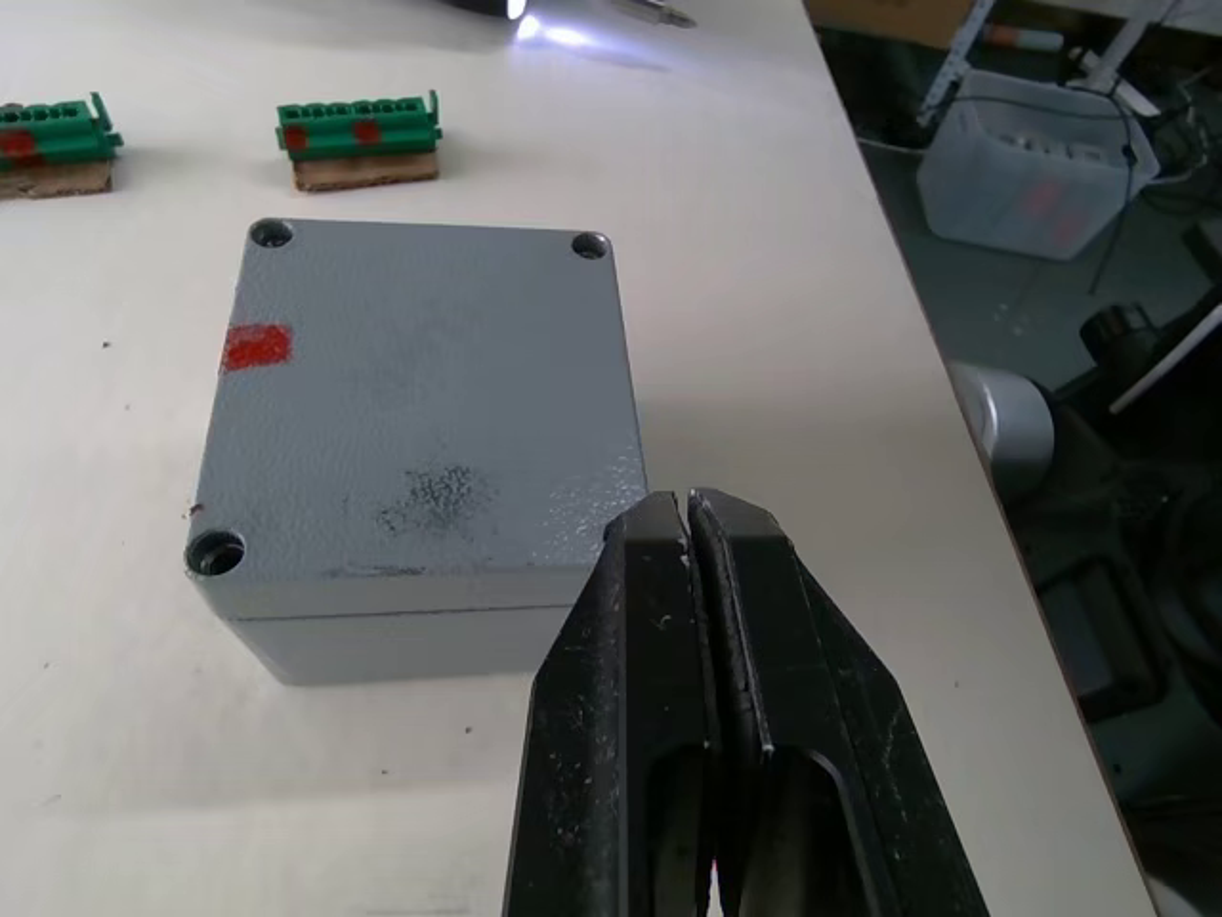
* **the green connector at <384, 125> z-depth:** 23 centimetres.
* **the green connector at <384, 125> maximum length:** 5 centimetres.
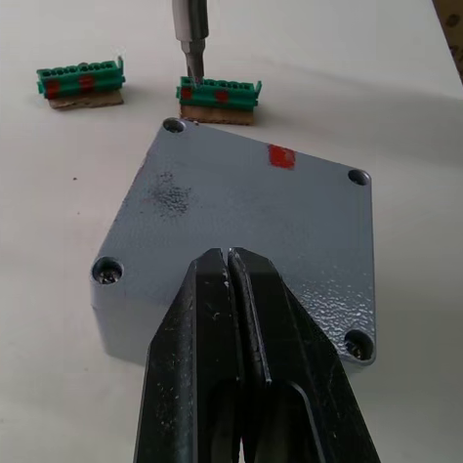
* **the green connector at <65, 81> z-depth:** 21 centimetres.
